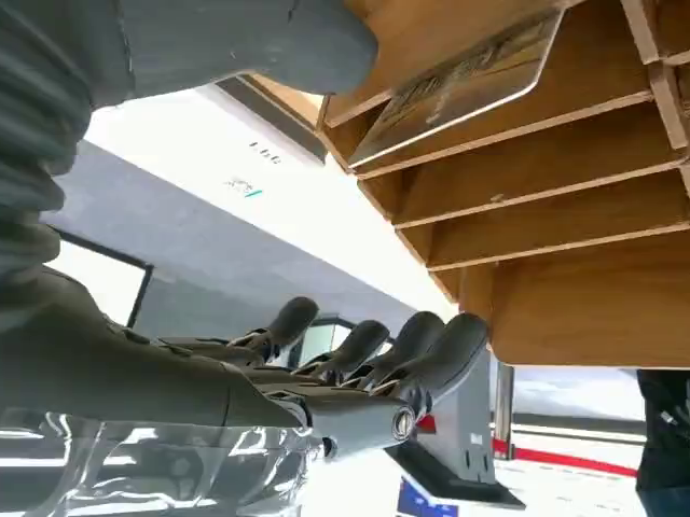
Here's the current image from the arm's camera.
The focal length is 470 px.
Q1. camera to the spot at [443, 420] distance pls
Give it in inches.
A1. about 56.6in

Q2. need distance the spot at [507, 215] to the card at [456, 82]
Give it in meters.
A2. about 0.073m

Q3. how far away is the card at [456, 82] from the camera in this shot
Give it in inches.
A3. about 4.6in

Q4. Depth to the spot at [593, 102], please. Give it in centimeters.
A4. about 11.8cm

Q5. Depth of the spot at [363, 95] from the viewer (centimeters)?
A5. about 15.2cm

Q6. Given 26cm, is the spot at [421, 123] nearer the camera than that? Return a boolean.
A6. true

